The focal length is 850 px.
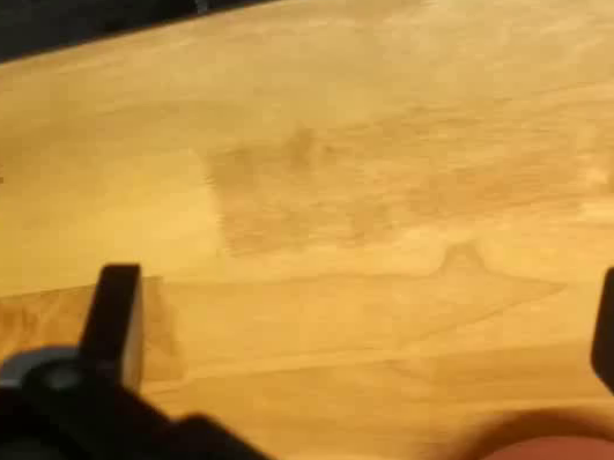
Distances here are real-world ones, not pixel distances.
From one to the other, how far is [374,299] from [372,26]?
0.536 feet

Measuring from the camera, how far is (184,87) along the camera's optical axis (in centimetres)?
47.7

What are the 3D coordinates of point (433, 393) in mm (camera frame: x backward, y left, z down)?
(-537, -76, 100)

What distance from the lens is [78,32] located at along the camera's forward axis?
126.5 centimetres

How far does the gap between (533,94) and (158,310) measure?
0.851 ft

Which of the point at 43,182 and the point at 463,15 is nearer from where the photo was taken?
the point at 463,15

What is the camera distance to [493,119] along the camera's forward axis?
0.463m

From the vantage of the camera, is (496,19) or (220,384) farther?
(220,384)

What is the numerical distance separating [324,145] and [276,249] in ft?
0.238

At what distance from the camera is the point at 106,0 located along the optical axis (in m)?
1.240

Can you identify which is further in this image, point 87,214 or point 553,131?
point 87,214

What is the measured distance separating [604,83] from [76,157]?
296 mm

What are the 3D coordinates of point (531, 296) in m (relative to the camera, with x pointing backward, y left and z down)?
(-0.502, -0.126, 0.037)

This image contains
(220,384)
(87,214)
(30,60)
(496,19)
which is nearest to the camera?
(496,19)

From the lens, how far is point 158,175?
50.2 cm

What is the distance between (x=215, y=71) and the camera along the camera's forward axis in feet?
1.546

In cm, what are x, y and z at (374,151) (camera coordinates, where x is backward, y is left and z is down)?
(-47.9, -3.6, -4.4)

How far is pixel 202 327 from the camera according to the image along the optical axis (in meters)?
0.540

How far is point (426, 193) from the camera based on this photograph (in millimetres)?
485

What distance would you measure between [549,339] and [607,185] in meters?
0.098

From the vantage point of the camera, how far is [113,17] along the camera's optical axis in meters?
1.248

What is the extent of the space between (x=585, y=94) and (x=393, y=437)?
243 millimetres

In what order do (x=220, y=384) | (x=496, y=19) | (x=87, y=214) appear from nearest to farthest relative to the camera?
(x=496, y=19) < (x=87, y=214) < (x=220, y=384)
